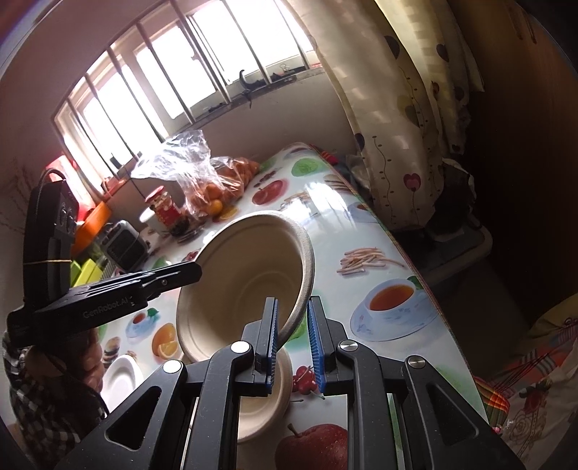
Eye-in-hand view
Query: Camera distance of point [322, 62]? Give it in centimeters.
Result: 36.7
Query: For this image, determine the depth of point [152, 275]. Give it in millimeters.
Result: 144
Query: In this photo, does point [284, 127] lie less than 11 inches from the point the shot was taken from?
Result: No.
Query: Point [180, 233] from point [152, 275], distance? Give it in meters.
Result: 0.456
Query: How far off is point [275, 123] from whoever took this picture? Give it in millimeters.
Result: 639
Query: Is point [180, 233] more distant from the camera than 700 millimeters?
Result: No.
